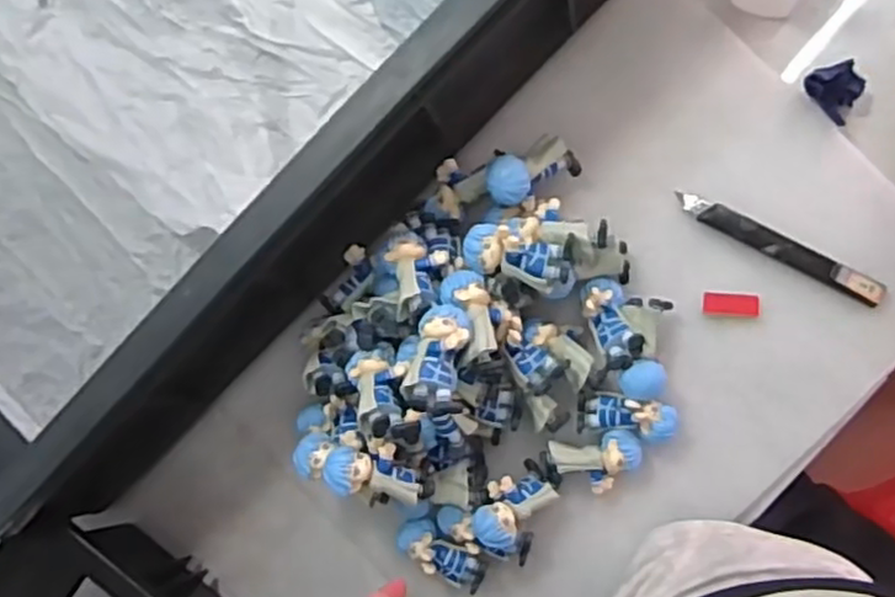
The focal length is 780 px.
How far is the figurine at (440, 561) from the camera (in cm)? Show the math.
Edges: (401, 527), (480, 584)
Actual span across the line of sight ≈ 6.4 cm
Apparent span = √((480 − 401)² + (584 − 527)²) = 97 px
Distance = focal length × actual span ÷ apparent span = 780 × 6.4 ÷ 97 = 51.5 cm
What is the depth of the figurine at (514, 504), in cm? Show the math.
Edges: (536, 464), (487, 552)
Actual span across the line of sight ≈ 6.5 cm
Apparent span = √((536 − 487)² + (552 − 464)²) = 101 px
Distance = focal length × actual span ÷ apparent span = 780 × 6.5 ÷ 101 = 50.2 cm
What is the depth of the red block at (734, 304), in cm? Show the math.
Edges: (702, 302), (760, 306)
Actual span across the line of sight ≈ 3.7 cm
Apparent span = √((760 − 702)² + (306 − 302)²) = 58 px
Distance = focal length × actual span ÷ apparent span = 780 × 3.7 ÷ 58 = 49.8 cm
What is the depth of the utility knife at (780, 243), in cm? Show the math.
Edges: (676, 195), (884, 299)
Actual span across the line of sight ≈ 14.4 cm
Apparent span = √((884 − 676)² + (299 − 195)²) = 233 px
Distance = focal length × actual span ÷ apparent span = 780 × 14.4 ÷ 233 = 48.2 cm
